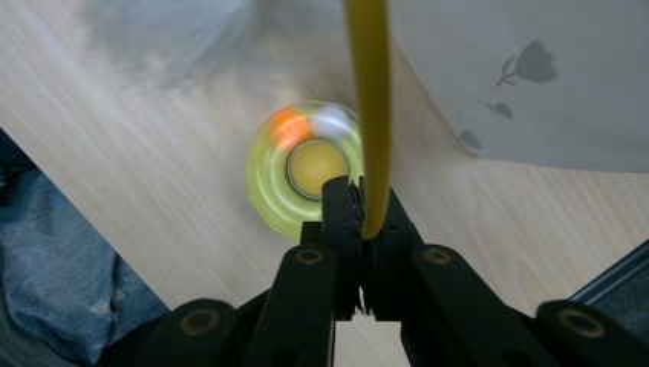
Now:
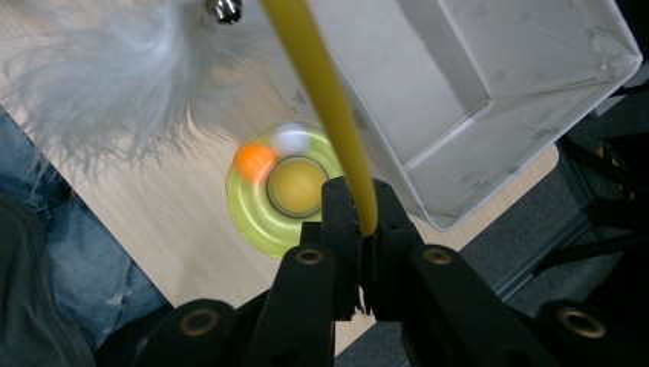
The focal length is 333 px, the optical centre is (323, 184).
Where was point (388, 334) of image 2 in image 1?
hidden
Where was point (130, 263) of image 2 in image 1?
[115, 255]
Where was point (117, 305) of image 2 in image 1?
[104, 313]
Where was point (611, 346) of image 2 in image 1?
on the gripper
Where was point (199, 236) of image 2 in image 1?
[214, 213]
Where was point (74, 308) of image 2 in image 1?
[42, 317]
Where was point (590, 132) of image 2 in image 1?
out of view
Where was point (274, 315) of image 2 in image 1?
on the gripper
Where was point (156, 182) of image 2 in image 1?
[141, 126]
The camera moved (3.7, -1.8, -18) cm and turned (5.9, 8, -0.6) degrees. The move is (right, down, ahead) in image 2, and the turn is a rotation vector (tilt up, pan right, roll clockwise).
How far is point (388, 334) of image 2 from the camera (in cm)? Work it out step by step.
In image 1: hidden, so can't triangulate
Depth ≈ 116.8 cm
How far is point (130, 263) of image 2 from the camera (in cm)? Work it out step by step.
In image 1: (115, 255)
Lens distortion: small
Corrected for the turn = (115, 255) rotated by (-5.9, -8, 0.6) degrees = (35, 299)
Parallax in x = 35 - 130 = -95 px
Pixels from centre = 35 - 323 = -288 px
Depth = (focal length × move right - pixels from centre × move ahead) / parallax = (333 × 3.7 - (-288) × (-18)) / (-95) = (1232.1 - 5184) / (-95) = -3951.9 / (-95) = 41.6 cm
